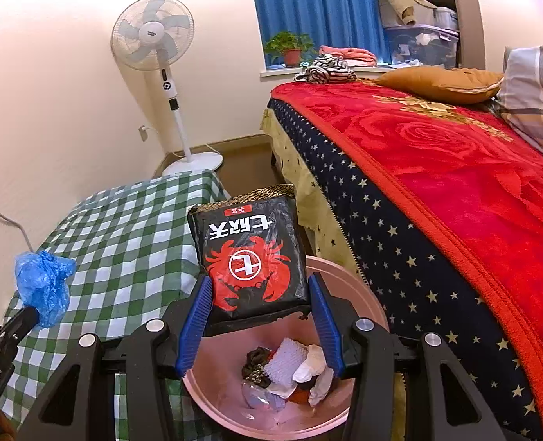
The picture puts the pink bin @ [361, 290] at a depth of 29.0 centimeters.
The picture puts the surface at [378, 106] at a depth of 44.8 centimeters.
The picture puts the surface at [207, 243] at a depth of 13.3 centimeters.
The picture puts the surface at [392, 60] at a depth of 178.2 centimeters.
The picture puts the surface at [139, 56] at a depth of 88.5 centimeters.
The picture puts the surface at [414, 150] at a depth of 26.8 centimeters.
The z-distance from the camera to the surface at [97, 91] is 72.1 centimeters.
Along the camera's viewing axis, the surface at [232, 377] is 36.0 centimeters out.
